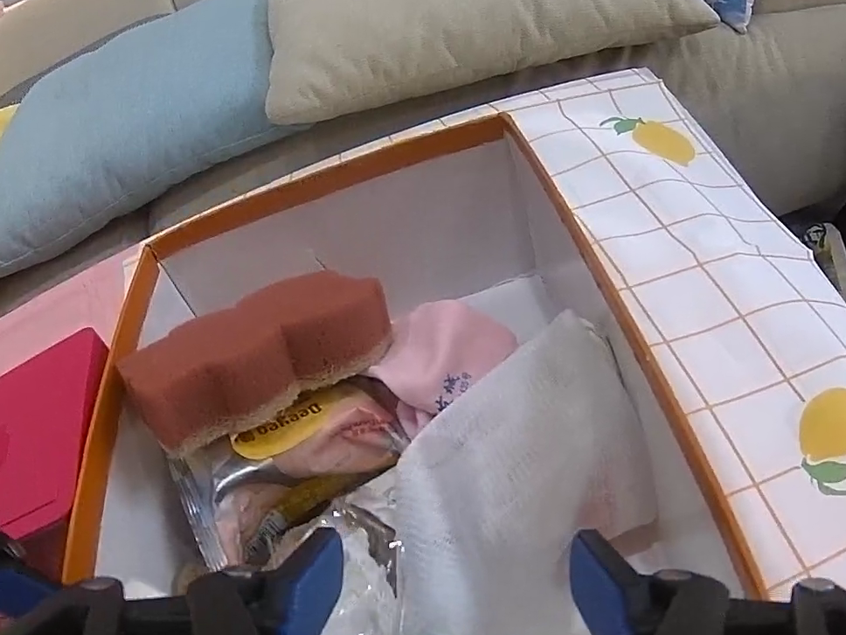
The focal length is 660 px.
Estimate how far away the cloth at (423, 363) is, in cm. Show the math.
Real size ~ 5.1 cm
Opposite edges: (392, 390), (481, 314)
Size in the image = sqrt((481 - 392)**2 + (390 - 314)**2) = 117 px
Distance = focal length * real size / size in the image = 660 * 5.1 / 117 = 28.8 cm
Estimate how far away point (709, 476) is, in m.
0.163
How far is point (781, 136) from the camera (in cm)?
65.9
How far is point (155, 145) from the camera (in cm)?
56.2
